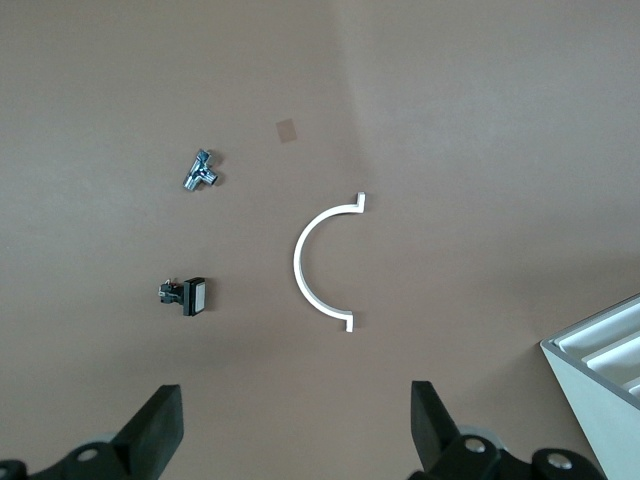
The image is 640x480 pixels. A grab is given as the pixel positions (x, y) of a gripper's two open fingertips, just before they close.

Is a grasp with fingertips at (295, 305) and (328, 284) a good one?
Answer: Yes

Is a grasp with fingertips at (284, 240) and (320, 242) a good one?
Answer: Yes

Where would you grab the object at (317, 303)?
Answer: [[287, 256], [308, 257]]

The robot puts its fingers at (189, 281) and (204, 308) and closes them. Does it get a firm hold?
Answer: No

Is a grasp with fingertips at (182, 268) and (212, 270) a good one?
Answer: No

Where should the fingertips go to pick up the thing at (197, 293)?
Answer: [[181, 294], [212, 296]]

